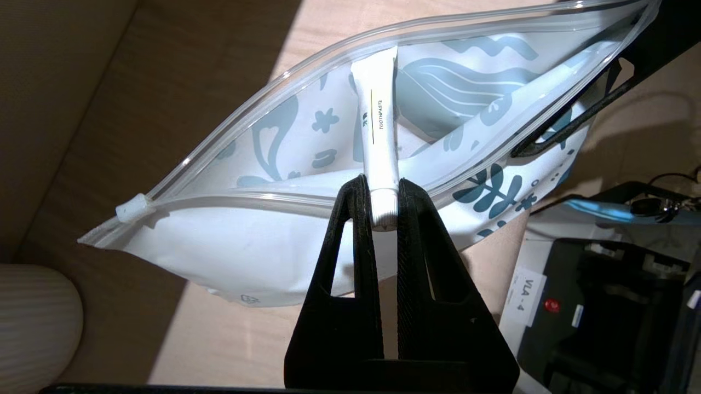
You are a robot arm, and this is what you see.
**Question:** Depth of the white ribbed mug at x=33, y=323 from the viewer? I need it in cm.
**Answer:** 22.9 cm

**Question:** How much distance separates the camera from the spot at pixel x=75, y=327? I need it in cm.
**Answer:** 25.6 cm

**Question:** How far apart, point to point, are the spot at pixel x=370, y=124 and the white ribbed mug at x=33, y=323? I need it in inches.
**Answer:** 10.1 in

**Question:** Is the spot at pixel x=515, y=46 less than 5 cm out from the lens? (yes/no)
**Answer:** no

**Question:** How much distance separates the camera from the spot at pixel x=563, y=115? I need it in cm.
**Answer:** 13.6 cm

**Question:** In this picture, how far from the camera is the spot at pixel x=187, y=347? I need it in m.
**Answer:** 0.251 m

